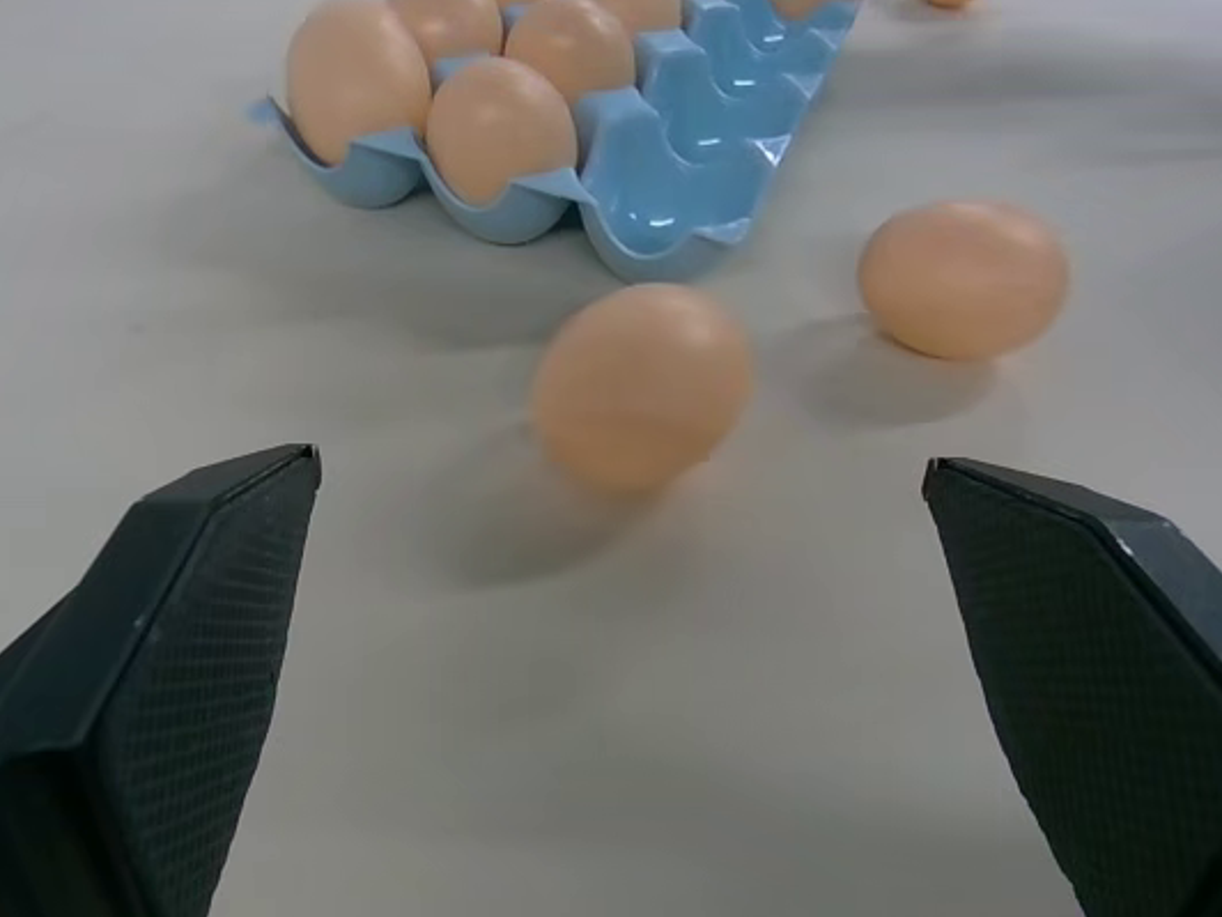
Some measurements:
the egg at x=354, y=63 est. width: 3.8 cm
